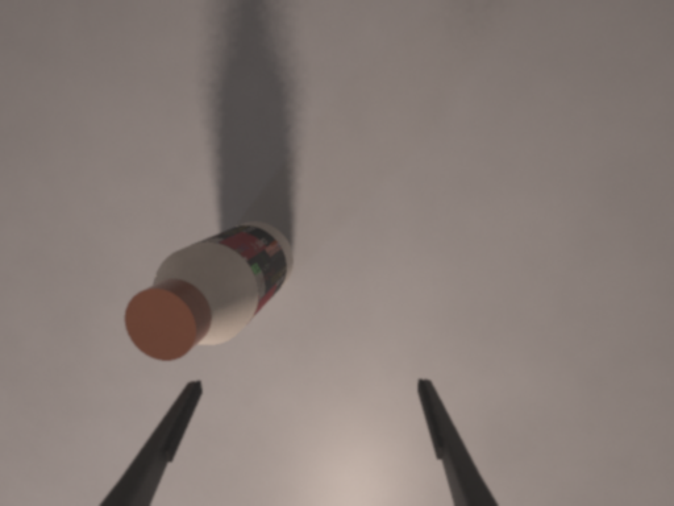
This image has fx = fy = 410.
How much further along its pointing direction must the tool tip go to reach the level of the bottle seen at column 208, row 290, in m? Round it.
approximately 0.04 m
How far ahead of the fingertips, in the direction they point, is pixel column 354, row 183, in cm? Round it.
approximately 12 cm
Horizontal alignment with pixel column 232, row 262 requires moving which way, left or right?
left
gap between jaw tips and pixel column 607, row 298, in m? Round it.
approximately 0.19 m
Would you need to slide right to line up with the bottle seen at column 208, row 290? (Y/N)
N
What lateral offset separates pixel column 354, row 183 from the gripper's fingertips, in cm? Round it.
2 cm right
